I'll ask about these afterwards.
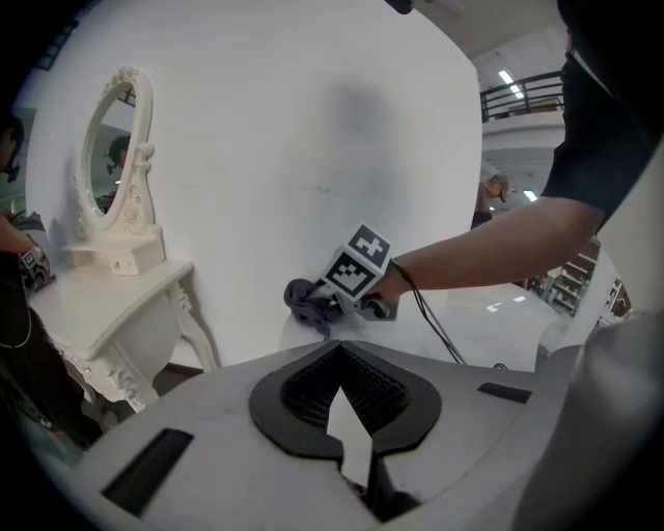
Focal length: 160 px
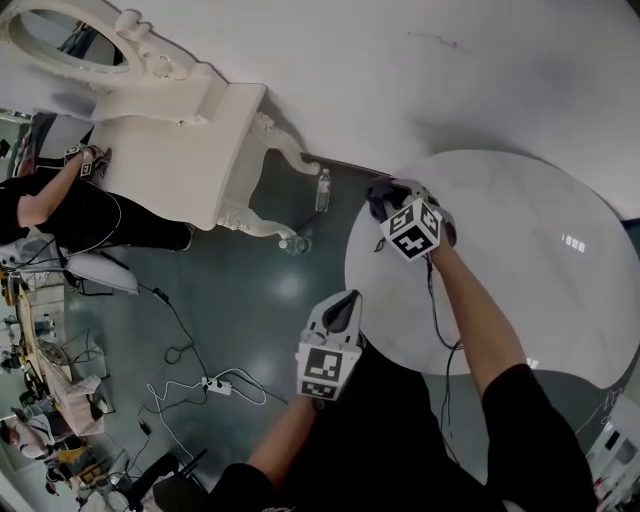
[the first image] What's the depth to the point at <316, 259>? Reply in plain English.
From where the picture was taken, the point at <316, 259> is about 57.1 centimetres away.
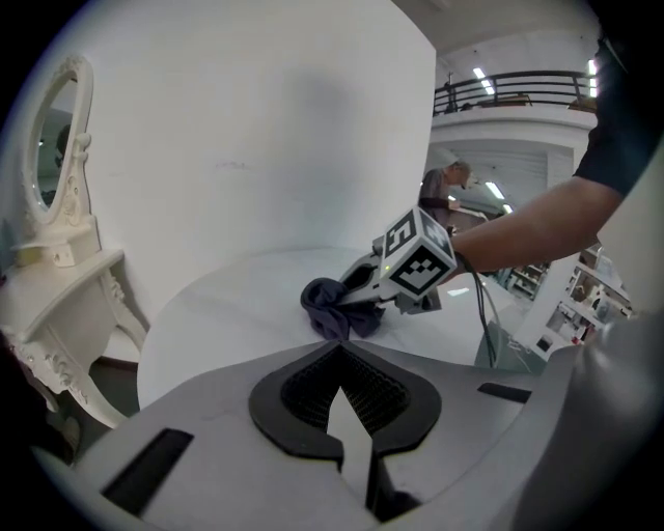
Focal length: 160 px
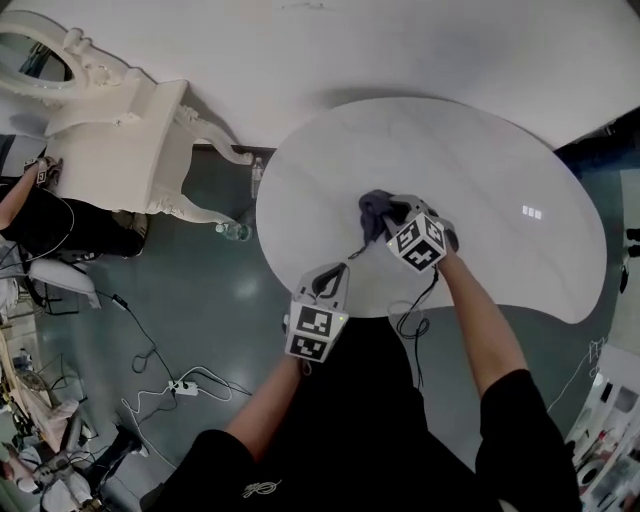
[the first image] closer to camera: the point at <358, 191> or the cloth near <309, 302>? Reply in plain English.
Out of the point at <358, 191> and the cloth near <309, 302>, closest to the camera is the cloth near <309, 302>.
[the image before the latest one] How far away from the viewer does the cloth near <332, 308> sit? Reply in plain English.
In camera coordinates, the cloth near <332, 308> has a depth of 25.6 centimetres.
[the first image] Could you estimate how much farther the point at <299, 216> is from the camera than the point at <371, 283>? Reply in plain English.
The range offset of the point at <299, 216> beyond the point at <371, 283> is 30.4 centimetres.
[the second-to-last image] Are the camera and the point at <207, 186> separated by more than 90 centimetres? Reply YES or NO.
NO.
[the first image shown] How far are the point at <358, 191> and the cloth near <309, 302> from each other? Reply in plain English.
Going straight from the point at <358, 191> to the cloth near <309, 302> covers 40.6 centimetres.
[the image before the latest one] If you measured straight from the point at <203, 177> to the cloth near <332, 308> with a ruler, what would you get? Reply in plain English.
In the real scene, the point at <203, 177> and the cloth near <332, 308> are separated by 53.0 centimetres, point to point.
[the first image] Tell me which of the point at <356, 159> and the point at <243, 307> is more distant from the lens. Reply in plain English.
Of the two, the point at <356, 159> and the point at <243, 307>, the farther is the point at <243, 307>.
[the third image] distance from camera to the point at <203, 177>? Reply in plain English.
Looking through the camera, the point at <203, 177> is about 36.0 centimetres away.
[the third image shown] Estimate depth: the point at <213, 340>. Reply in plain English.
The distance from the camera to the point at <213, 340> comes out to 18.0 centimetres.
